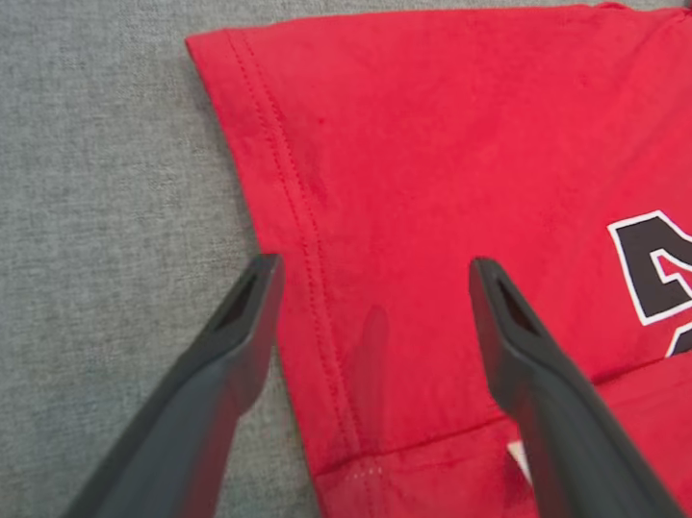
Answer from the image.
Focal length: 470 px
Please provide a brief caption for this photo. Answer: Gripper above a red garment on grey fabric
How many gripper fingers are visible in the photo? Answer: Two gripper fingers
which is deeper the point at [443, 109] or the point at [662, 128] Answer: the point at [662, 128]
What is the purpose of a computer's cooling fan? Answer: It moves air to carry heat away from the computer's components.
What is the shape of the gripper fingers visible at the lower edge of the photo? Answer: They are elongated and taper toward rounded tips.
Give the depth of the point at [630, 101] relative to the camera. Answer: 20.6 cm
